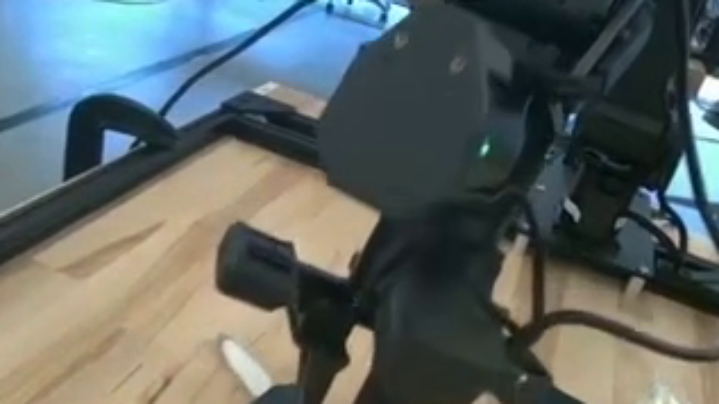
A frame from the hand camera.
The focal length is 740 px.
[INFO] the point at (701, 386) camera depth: 538 millimetres
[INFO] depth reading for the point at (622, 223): 672 millimetres
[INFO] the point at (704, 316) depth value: 637 millimetres
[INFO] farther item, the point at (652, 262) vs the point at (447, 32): the point at (652, 262)
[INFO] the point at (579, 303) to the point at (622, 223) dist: 108 millimetres
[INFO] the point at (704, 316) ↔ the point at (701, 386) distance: 115 millimetres
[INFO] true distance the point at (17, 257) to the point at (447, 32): 352 millimetres
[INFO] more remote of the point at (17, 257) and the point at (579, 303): the point at (579, 303)
